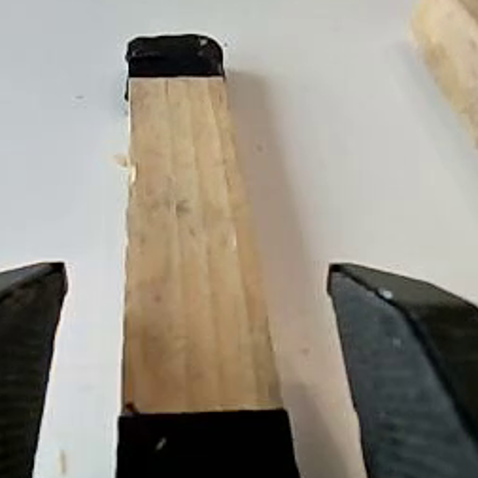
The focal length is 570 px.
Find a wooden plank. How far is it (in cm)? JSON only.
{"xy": [197, 327], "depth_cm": 10.3}
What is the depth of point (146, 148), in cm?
13.4
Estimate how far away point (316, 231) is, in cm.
12.7
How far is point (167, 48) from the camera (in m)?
0.160
